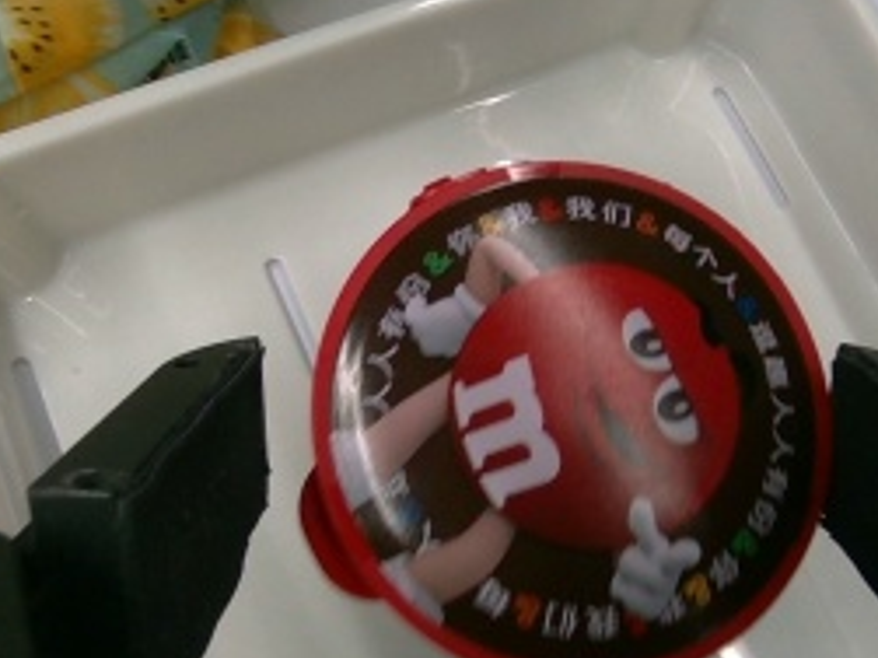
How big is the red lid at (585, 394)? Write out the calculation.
True span ≈ 5.6 cm
Endpoints: (457, 653), (685, 196)
Span in pixels = √((685 - 457)² + (653 - 196)²) = 511 px
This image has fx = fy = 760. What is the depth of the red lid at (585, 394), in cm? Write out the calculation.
Distance = focal length · true span / span in pixels = 760 · 5.6 / 511 = 8.3 cm
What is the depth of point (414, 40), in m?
0.155
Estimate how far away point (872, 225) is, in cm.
18.0
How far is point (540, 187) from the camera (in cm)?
8.1
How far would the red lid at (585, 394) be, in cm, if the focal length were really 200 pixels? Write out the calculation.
Distance = focal length · true span / span in pixels = 200 · 5.6 / 511 = 2.2 cm
